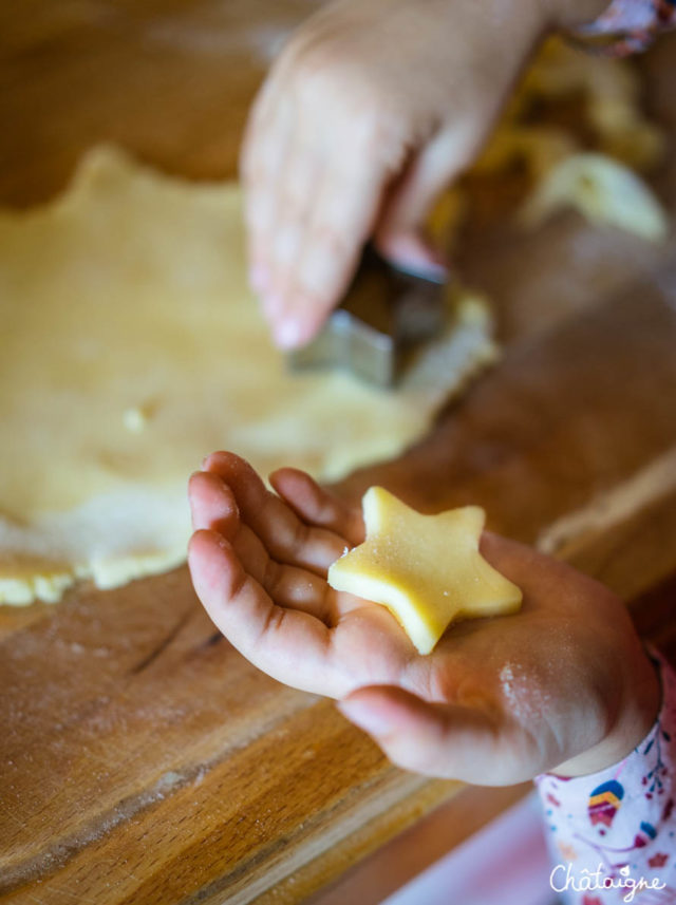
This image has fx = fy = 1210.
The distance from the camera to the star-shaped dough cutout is 10.5 in.
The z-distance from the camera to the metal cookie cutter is 13.7 in.
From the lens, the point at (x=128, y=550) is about 12.4 in away.
